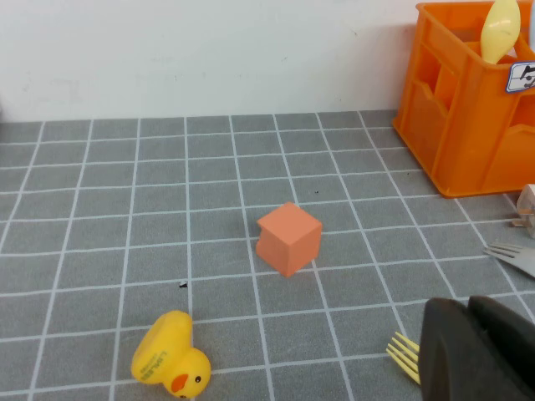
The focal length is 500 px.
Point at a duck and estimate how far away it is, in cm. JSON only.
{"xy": [170, 367], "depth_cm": 30.6}
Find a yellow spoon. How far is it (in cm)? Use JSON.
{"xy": [501, 30], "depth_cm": 44.4}
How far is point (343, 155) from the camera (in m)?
0.539
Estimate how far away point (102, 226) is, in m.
0.443
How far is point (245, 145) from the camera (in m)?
0.548
